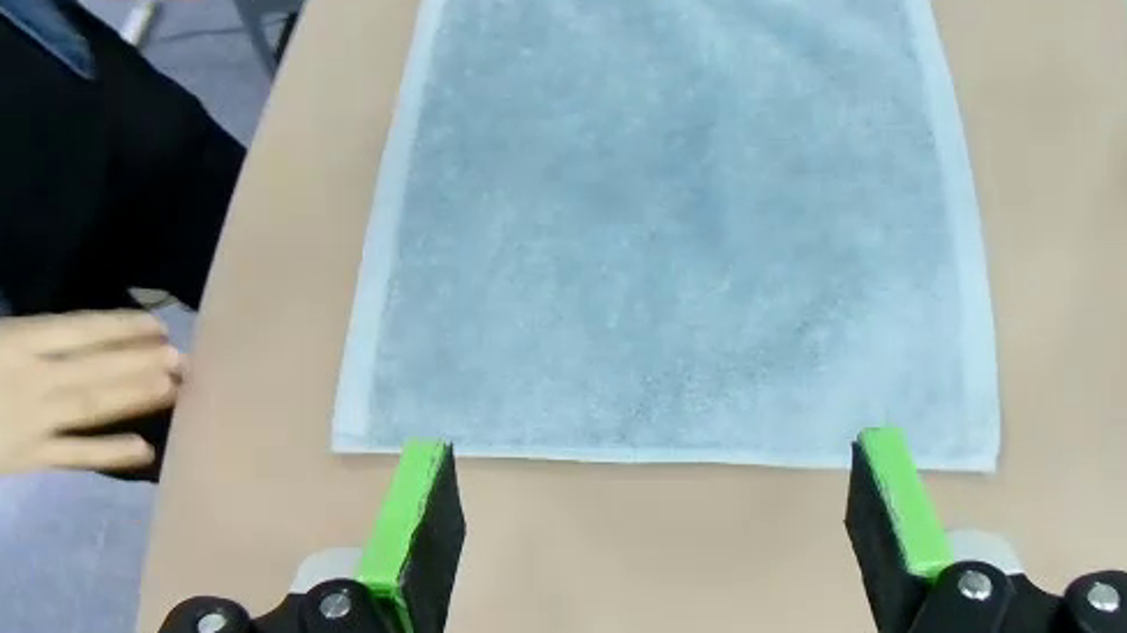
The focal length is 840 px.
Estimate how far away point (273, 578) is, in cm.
38.4
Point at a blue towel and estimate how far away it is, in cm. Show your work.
Location: (675, 229)
Endpoints: (376, 200), (978, 215)
Size in pixels = √((978 − 376)² + (215 − 200)²) = 602 px
Real size ≈ 35.0 cm
Distance = focal length × real size / size in pixels = 840 × 35.0 / 602 = 48.8 cm
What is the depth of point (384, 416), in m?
0.421
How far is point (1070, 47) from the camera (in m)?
0.498
